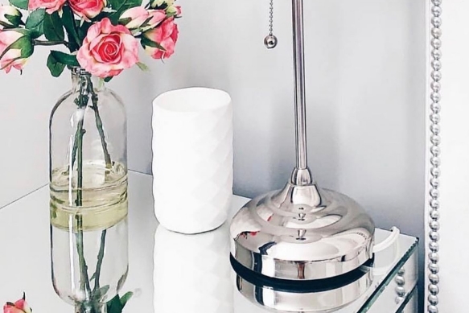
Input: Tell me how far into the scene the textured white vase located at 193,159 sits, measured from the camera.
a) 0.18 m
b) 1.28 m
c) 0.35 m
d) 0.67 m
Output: b
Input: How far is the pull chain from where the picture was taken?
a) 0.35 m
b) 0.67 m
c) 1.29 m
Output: c
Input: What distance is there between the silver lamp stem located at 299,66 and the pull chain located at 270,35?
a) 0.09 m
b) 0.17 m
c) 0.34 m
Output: a
